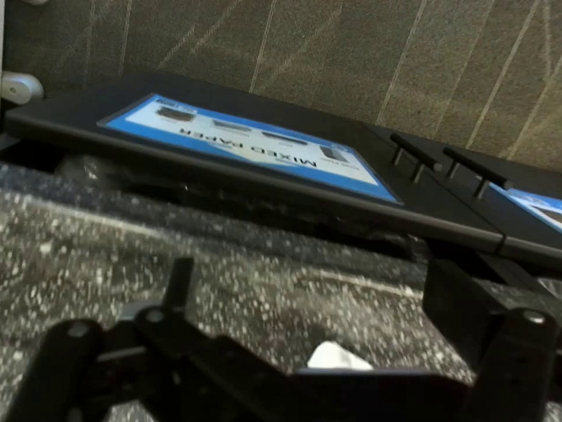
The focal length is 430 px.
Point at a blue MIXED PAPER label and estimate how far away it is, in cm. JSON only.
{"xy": [164, 121], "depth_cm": 46.0}
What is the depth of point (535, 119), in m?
0.972
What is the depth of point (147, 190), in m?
0.410
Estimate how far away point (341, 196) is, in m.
0.383
